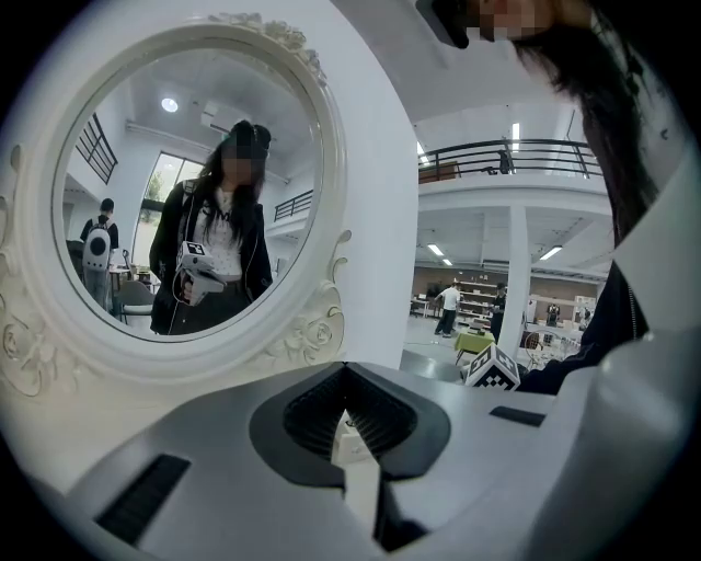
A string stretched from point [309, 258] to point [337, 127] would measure 30.0 cm.
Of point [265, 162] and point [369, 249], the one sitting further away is point [369, 249].
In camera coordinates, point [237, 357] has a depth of 20.3 cm.
